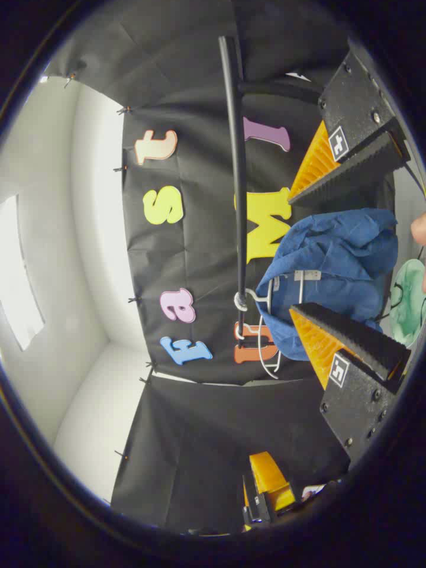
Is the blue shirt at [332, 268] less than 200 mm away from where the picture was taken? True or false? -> False.
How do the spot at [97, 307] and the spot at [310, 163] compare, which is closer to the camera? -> The spot at [310, 163].
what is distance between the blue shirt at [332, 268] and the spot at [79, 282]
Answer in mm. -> About 2371 mm.
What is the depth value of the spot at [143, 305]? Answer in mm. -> About 1099 mm.
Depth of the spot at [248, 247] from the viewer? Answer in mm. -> About 815 mm.
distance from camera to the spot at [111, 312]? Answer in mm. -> About 1795 mm.
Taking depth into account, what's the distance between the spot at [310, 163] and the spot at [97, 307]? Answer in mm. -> About 2419 mm.
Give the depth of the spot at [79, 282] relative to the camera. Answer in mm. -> About 1619 mm.
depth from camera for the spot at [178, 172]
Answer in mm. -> About 772 mm.
